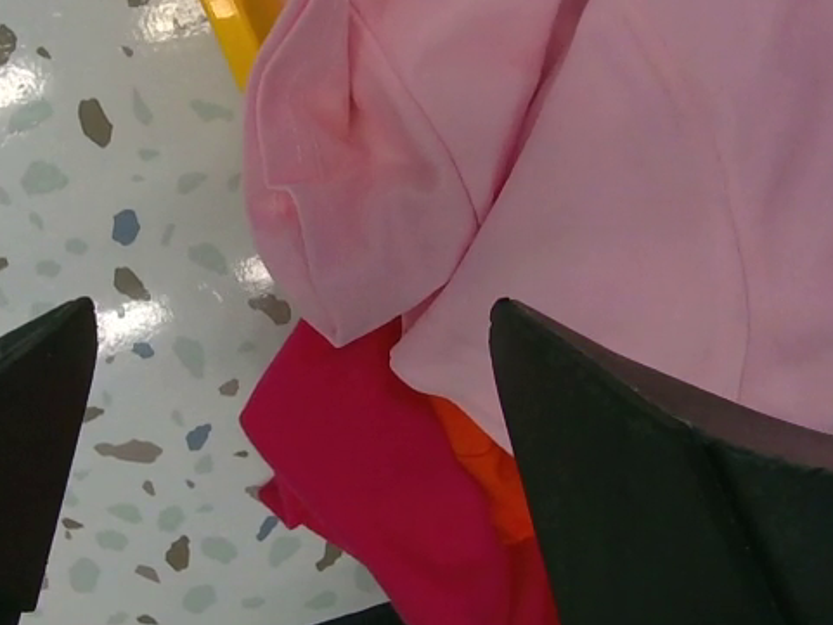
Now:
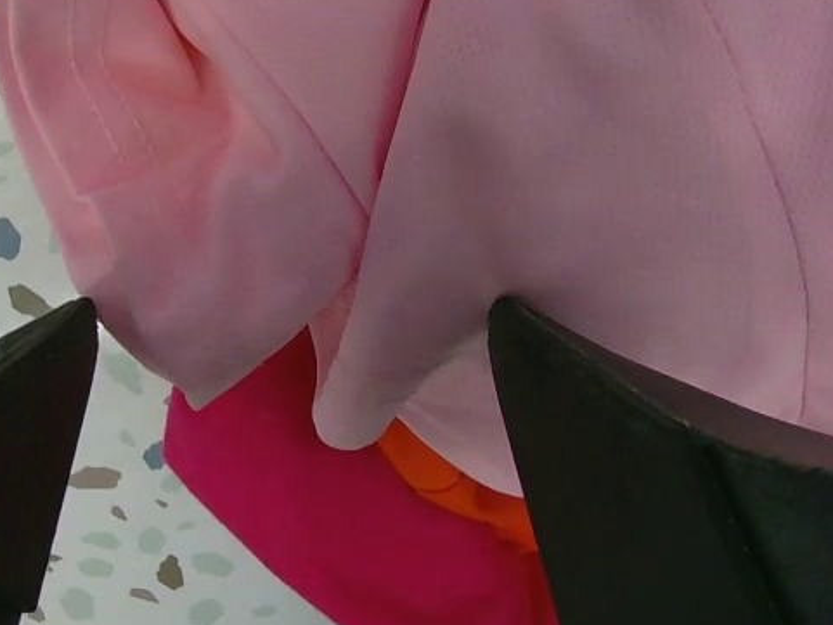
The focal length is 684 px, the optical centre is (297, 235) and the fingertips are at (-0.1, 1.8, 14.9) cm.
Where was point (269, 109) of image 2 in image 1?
[430, 149]
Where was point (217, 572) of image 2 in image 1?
[220, 557]
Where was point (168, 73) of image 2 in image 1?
[337, 118]
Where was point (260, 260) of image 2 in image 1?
[404, 248]
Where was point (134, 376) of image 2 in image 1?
[199, 361]
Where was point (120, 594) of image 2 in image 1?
[126, 570]
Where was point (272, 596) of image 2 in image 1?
[265, 587]
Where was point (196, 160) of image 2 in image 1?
[351, 176]
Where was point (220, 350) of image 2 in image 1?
[368, 303]
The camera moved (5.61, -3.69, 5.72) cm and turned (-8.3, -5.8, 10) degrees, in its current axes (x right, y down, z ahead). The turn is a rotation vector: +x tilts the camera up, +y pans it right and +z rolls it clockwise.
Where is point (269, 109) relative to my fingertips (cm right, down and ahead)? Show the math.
In image 1: (430, 149)
Lens distortion: small
With the camera's turn undone = (430, 149) rotated by (8.3, 5.8, -10) degrees = (482, 13)
Shift in x = 482 − 269 = 213 px
Pixels from centre = 482 − 297 = 185 px
Depth = (focal length × move right − pixels from centre × move ahead) / shift = (684 × 5.61 − 185 × 5.72) / 213 = (3837.24 − 1058.2) / 213 = 2779.04 / 213 = 13.0 cm
Right of the camera = (x − centre x) × depth / focal length = (269 − 297) × 13.0 / 684 = -0.5 cm
Down from the camera = (y − centre y) × depth / focal length = (109 − 235) × 13.0 / 684 = -2.4 cm
From the fingertips = (right, down, depth) − fingertips = (-0.5, -2.4, 13.0) − (-0.1, 1.8, 14.9) = (-0.4, -4.2, -1.9) cm
Would closing now pinch that exact spot? no
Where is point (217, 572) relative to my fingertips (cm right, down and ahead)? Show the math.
In image 1: (220, 557)
Lens distortion: small
With the camera's turn undone = (220, 557) rotated by (8.3, 5.8, -10) degrees = (337, 445)
Shift in y = 445 − 572 = -127 px
Pixels from centre = 445 − 235 = 210 px
Depth = (focal length × move down − pixels from centre × move ahead) / shift = (684 × (-3.69) − 210 × 5.72) / (-127) = (-2523.96 − 1201.2) / (-127) = -3725.16 / (-127) = 29.3 cm
Right of the camera ≈ -3.5 cm
Down from the camera ≈ 14.6 cm
From the fingertips = (right, down, depth) − fingertips = (-3.5, 14.6, 29.3) − (-0.1, 1.8, 14.9) = (-3.4, 12.8, 14.4) cm
Would closing now pinch that exact spot? no
